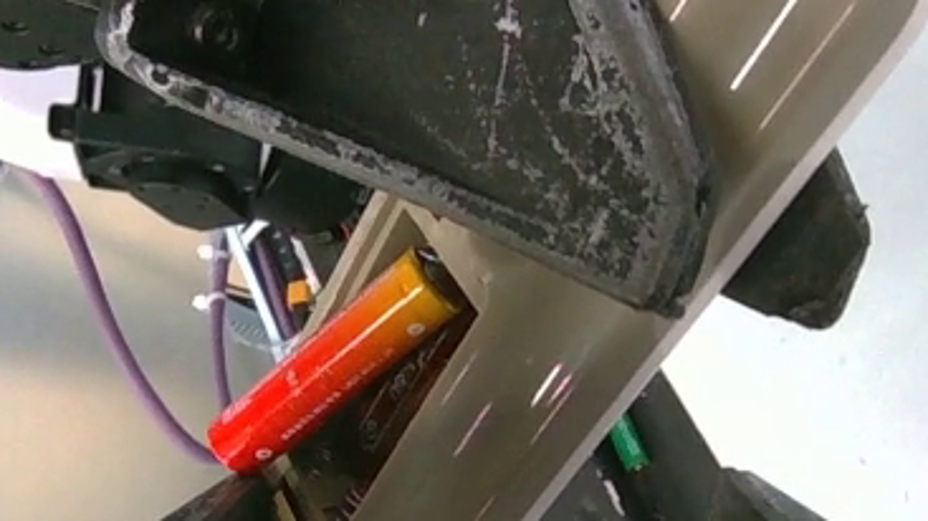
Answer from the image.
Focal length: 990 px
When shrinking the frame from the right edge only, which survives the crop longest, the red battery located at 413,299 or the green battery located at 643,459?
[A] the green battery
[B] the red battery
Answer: B
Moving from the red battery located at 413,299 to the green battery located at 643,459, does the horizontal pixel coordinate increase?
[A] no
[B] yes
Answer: B
